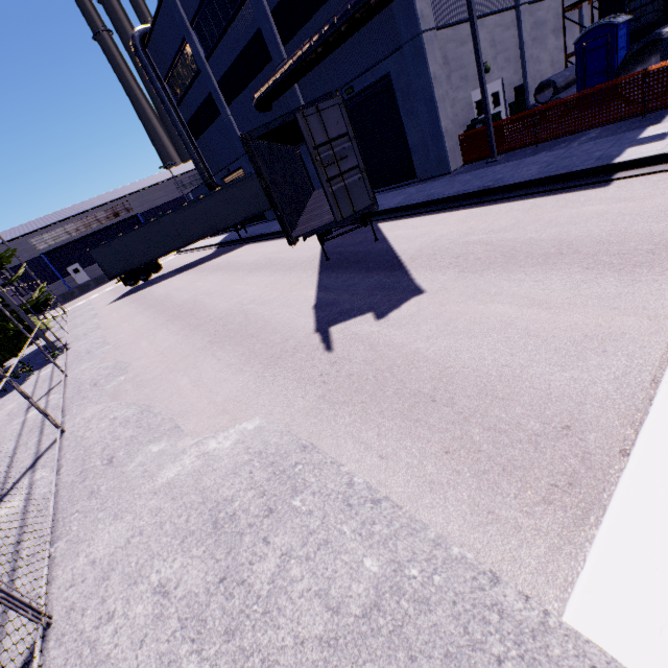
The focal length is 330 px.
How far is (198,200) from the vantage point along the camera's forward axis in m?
22.4

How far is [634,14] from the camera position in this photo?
1481 cm

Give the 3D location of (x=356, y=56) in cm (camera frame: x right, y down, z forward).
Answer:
(100, -1235, 1488)

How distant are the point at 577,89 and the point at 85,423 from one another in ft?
70.9

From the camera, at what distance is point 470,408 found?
359 centimetres

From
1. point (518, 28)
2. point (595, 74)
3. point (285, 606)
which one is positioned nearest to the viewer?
point (285, 606)

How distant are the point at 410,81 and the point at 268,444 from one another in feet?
50.9

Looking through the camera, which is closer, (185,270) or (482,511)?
(482,511)

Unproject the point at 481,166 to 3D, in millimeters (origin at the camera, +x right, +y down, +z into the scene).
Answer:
(5932, -6728, 13414)

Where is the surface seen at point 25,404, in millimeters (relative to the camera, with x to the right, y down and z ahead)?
(-9155, 2091, 9914)

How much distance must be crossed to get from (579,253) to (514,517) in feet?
15.3

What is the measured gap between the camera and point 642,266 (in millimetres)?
4473

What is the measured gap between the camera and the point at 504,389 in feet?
11.9

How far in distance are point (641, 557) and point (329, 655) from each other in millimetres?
2082

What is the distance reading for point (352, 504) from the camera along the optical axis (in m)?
3.07

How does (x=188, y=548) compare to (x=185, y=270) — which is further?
(x=185, y=270)

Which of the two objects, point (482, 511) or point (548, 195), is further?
point (548, 195)

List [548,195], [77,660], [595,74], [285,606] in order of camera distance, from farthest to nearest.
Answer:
1. [595,74]
2. [548,195]
3. [77,660]
4. [285,606]

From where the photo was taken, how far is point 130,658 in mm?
2652

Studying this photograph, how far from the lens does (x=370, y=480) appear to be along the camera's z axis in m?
3.32

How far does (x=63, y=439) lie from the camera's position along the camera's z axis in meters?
6.75

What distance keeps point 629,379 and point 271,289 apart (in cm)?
897

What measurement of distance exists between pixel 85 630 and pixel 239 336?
5.75 meters
